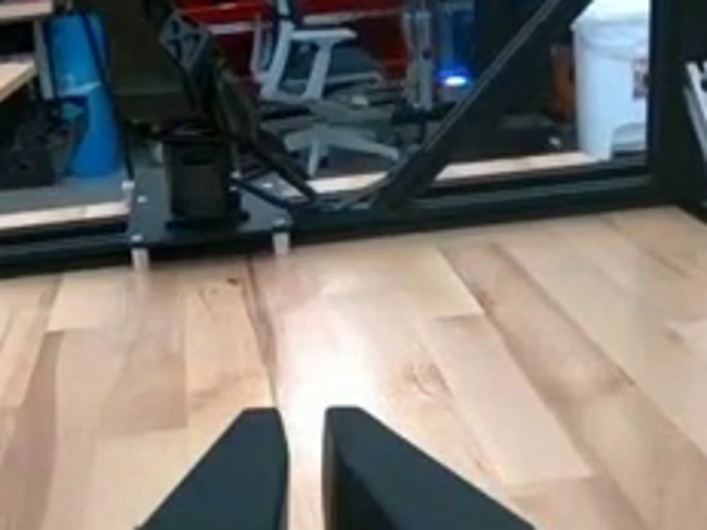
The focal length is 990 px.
Prompt: When you look at this photo, can you tell me which of the two, pixel 264,421 or pixel 687,458, is positioned farther away from the camera that took it? Tell me briefly.
Response: Looks like pixel 687,458.

Prompt: Depth estimate for pixel 120,56, please. (in cm) Tell me briefly.
Response: Around 67.7 cm.

Prompt: Which one is closer up, pixel 13,307 or pixel 264,7? Tell me briefly.
Response: Pixel 13,307, it seems.

